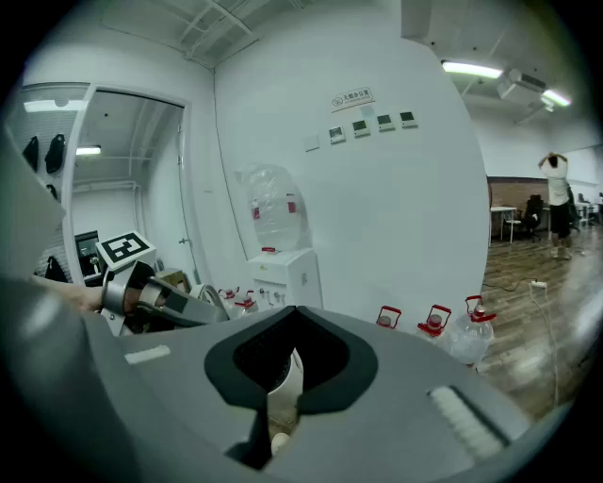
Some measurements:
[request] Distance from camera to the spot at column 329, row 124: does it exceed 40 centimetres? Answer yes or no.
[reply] yes
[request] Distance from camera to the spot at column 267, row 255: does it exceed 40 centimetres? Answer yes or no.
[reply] yes
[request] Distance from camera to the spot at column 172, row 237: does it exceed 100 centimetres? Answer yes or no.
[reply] yes
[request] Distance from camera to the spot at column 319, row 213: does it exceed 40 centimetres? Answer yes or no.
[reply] yes
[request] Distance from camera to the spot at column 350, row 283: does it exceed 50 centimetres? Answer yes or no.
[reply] yes
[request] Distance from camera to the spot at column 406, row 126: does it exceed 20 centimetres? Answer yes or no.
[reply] yes
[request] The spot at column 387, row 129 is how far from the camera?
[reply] 52.6 centimetres
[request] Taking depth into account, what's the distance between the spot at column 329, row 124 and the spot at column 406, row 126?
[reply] 39.5 centimetres
